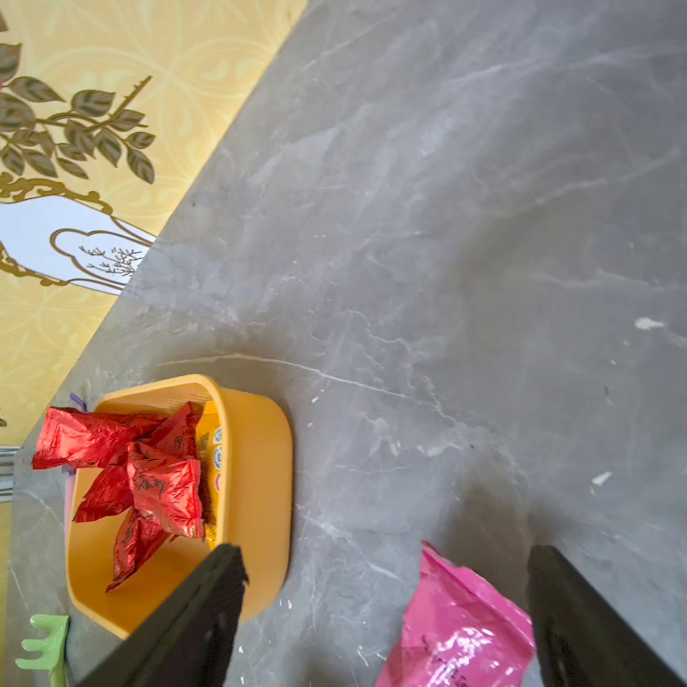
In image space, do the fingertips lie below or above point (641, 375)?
Below.
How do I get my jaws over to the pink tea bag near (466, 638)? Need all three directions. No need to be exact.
3 cm to the right / 8 cm down / 3 cm forward.
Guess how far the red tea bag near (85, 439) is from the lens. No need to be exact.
34 cm.
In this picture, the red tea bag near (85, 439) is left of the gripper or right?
Left.
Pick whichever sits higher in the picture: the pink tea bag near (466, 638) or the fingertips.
The fingertips.
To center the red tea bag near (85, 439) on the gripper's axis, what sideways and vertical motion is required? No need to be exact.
26 cm to the left / 13 cm down.
